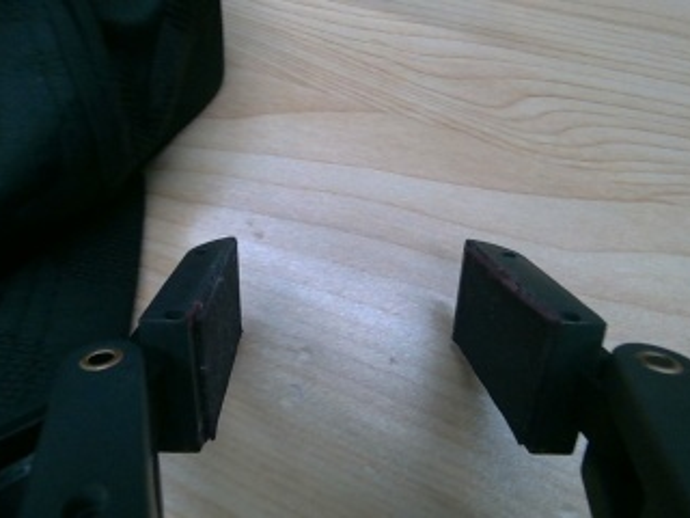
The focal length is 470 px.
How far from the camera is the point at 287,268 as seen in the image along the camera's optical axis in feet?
0.410

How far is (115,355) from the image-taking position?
0.063 meters

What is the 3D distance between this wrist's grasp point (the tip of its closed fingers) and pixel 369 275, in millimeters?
14

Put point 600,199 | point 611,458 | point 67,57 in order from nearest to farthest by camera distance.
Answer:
point 611,458
point 67,57
point 600,199

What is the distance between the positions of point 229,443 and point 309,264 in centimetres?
4.9

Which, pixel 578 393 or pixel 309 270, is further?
pixel 309 270

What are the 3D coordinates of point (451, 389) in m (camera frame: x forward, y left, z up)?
(0.113, -0.025, -0.031)

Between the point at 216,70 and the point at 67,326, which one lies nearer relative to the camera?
the point at 67,326

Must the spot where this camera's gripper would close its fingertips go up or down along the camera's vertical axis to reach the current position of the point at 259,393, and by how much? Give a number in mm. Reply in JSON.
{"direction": "down", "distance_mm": 26}

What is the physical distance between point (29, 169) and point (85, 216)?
2.8 centimetres

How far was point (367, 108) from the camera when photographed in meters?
0.152

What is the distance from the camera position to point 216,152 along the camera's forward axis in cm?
14.2

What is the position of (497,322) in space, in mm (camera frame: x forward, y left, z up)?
(84, -26, -11)

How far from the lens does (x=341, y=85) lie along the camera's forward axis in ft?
0.511

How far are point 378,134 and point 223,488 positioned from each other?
4.21 inches

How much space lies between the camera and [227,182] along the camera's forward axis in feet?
0.449

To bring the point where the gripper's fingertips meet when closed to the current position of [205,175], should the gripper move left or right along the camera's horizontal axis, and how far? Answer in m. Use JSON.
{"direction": "left", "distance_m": 0.042}

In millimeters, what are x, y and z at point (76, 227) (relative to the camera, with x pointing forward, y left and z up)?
(114, 68, 8)

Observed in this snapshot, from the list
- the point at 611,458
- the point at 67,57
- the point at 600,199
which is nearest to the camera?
the point at 611,458

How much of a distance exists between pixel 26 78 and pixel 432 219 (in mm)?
102

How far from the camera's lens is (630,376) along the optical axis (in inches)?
2.48

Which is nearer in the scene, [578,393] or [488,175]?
[578,393]

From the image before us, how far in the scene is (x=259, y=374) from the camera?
0.368 feet

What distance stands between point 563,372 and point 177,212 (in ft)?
0.343

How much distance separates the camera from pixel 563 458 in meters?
0.107

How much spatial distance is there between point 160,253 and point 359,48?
0.099m

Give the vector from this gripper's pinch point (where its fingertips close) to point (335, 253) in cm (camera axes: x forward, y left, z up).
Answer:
(1.5, 0.4, 0.8)
